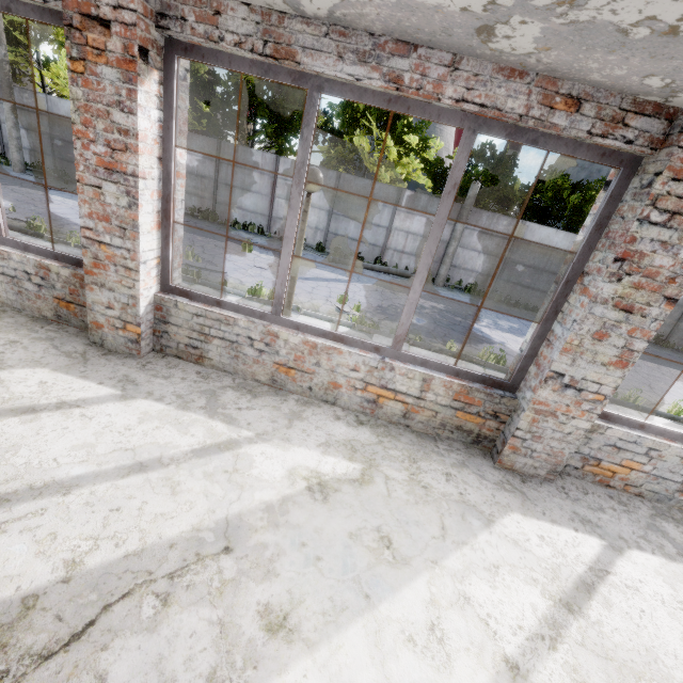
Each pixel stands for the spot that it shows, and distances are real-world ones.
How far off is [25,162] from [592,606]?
27249 millimetres

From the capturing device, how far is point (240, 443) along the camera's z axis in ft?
9.73

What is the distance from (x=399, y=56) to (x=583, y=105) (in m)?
1.36

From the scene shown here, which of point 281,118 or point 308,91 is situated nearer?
point 308,91

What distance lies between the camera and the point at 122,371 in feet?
11.3

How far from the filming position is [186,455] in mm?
2719

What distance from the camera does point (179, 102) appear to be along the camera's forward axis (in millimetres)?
3178

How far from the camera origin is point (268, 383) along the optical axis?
380 centimetres

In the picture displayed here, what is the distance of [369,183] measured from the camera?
16.2 metres

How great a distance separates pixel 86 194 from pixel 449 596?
4.31m

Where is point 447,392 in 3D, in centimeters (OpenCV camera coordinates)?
(109, 52, 349)

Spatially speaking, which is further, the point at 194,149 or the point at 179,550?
the point at 194,149

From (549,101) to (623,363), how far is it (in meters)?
2.16

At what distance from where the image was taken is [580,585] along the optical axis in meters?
2.52

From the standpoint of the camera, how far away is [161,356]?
383 centimetres

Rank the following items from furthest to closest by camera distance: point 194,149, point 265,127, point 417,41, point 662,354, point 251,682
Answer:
1. point 265,127
2. point 194,149
3. point 662,354
4. point 417,41
5. point 251,682

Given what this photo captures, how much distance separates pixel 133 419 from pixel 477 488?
3.12m

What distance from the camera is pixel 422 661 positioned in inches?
73.7

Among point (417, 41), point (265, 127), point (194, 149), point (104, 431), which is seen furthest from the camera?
point (265, 127)

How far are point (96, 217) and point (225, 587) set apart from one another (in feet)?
10.6

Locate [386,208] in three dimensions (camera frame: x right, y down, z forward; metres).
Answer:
(2.20, -6.44, 16.55)

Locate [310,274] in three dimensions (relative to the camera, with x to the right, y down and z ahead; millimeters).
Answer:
(-1187, -2515, 12875)

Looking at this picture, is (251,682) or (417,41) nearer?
(251,682)
